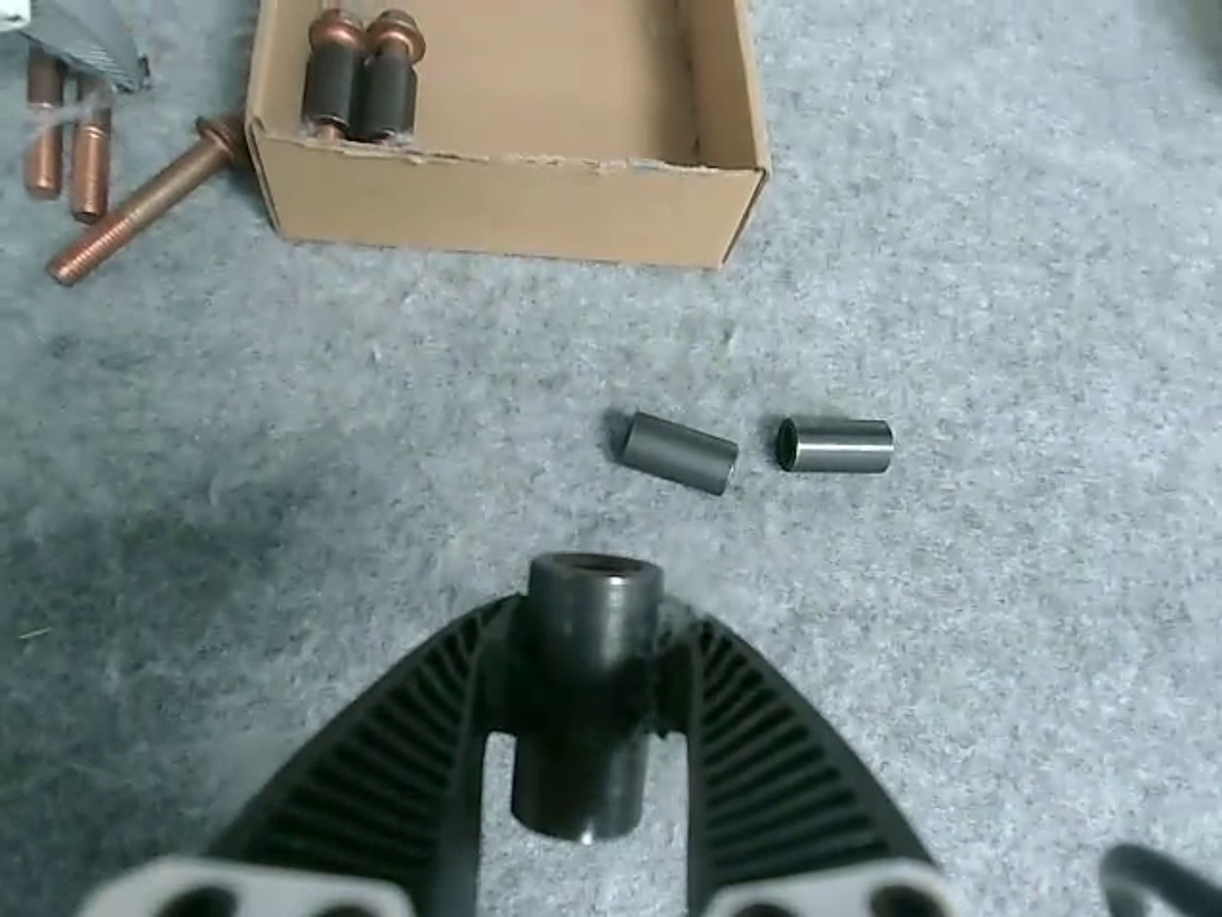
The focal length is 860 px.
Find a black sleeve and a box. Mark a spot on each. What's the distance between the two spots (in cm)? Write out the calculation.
Black sleeve: at (594, 717), depth ~ 10.7 cm
Box: at (506, 182), depth ~ 26.0 cm
Offset across the image ~ 12.0 cm
Depth offset = 26.0 - 10.7 = 15.3 cm
Straight-line distance = sqrt(offset across the image**2 + depth offset**2) = sqrt(12.0**2 + 15.3**2) = 19.4 cm
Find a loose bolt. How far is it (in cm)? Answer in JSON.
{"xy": [144, 191], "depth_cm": 26.7}
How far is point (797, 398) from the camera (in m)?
0.30
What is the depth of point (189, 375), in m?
0.26
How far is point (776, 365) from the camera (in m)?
0.30
